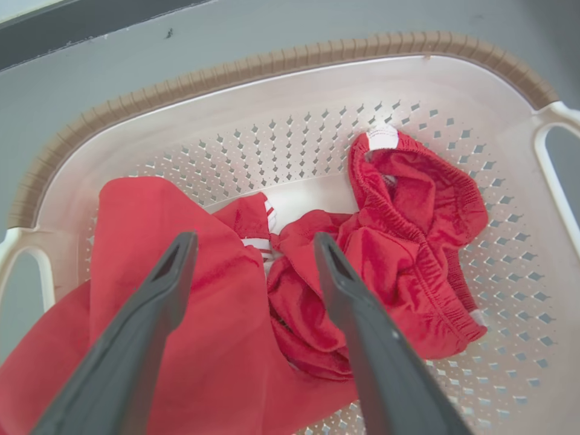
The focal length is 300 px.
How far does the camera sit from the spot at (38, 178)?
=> The spot at (38, 178) sits about 135 mm away.
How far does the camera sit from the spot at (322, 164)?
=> The spot at (322, 164) sits about 276 mm away.
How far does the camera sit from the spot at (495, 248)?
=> The spot at (495, 248) sits about 225 mm away.
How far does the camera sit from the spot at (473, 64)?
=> The spot at (473, 64) sits about 183 mm away.
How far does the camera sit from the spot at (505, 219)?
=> The spot at (505, 219) sits about 214 mm away.
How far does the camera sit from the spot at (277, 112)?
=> The spot at (277, 112) sits about 197 mm away.
